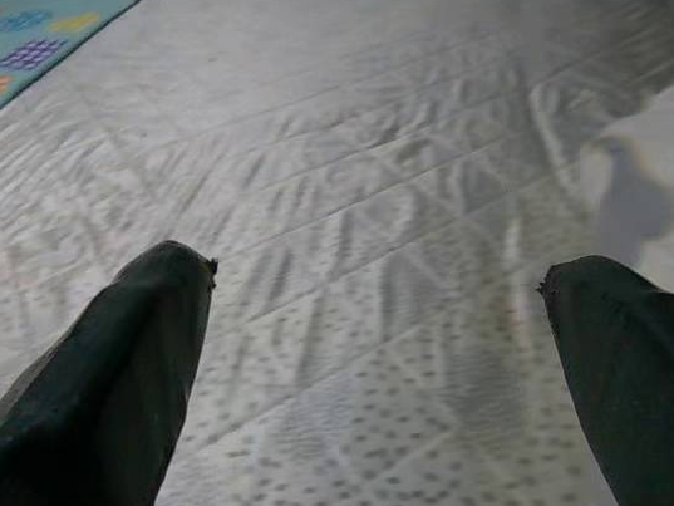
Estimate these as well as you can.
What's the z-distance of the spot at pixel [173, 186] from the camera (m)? 0.708 metres
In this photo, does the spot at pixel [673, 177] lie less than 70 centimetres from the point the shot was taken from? Yes
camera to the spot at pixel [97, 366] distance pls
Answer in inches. 2.4 inches
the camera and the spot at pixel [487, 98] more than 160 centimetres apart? No
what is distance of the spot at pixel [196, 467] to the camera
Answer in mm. 424 millimetres
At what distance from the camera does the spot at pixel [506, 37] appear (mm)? 971 millimetres
